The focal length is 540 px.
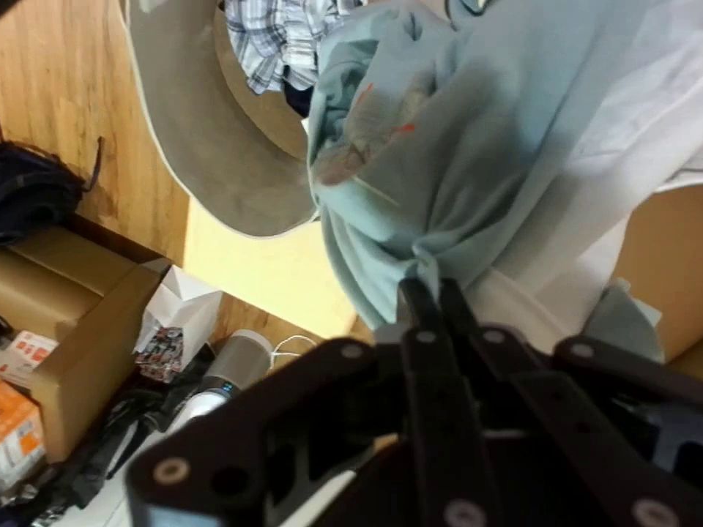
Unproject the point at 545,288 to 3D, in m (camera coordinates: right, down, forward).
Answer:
(0.065, 0.008, 0.182)

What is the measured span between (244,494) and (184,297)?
2.06 m

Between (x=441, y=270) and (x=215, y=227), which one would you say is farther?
(x=215, y=227)

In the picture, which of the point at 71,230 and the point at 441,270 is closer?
the point at 441,270

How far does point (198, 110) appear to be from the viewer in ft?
2.75

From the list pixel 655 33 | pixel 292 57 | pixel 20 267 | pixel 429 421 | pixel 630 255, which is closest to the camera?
pixel 429 421

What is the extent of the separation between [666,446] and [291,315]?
4.389 feet

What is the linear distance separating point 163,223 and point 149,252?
195mm

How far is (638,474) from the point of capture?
76 millimetres

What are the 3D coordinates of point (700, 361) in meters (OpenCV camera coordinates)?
(0.715, 0.201, 1.125)

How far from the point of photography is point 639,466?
7.8cm

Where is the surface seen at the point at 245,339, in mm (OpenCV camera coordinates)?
(-468, 338, 2353)

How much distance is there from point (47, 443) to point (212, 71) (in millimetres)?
1618

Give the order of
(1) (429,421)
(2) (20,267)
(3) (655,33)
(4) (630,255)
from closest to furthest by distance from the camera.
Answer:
(1) (429,421) → (3) (655,33) → (4) (630,255) → (2) (20,267)

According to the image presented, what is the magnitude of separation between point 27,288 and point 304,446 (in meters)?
2.02

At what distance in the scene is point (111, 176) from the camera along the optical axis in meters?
1.98

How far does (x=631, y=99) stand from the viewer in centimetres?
16.9

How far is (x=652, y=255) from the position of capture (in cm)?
100.8

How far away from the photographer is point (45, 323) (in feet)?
6.05

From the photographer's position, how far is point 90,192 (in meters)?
2.07

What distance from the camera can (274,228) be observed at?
0.77 meters

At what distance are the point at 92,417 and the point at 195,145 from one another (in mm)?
1588

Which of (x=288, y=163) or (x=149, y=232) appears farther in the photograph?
(x=149, y=232)
